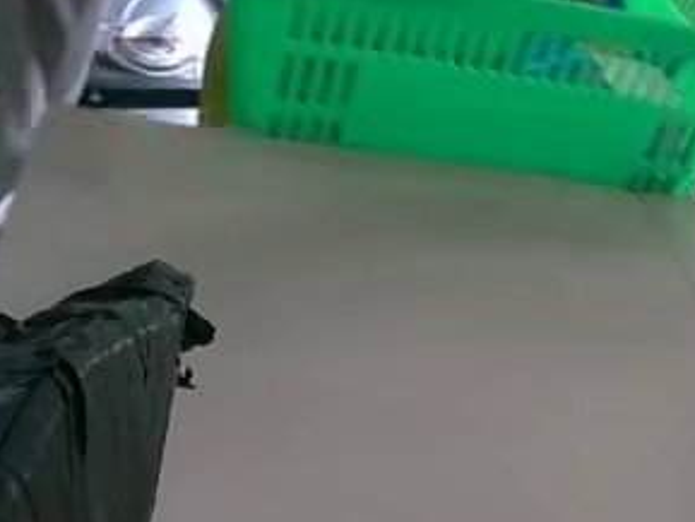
A string stretched from the point at <347, 99> to the point at <547, 179> would measure 14 centimetres.
A string stretched from the point at <143, 318> to the point at <217, 90> would measure 50 centimetres.
A string stretched from the point at <39, 208> to the point at <628, 251> would measure 33 centimetres.
Looking through the camera, the point at <347, 99> is about 56 centimetres away.
The image puts the point at <217, 90> at a depth of 58 centimetres.
